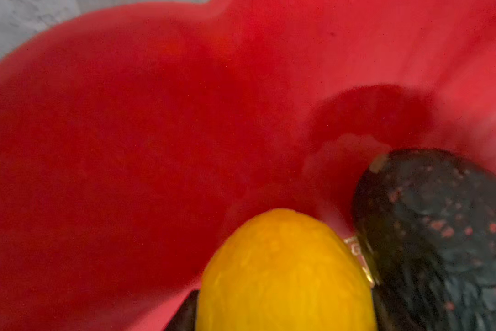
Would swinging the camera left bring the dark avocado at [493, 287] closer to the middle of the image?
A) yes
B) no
B
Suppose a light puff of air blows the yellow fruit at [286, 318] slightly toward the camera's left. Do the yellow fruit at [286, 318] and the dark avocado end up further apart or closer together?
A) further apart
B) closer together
A
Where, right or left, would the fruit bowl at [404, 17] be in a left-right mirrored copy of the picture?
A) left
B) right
A
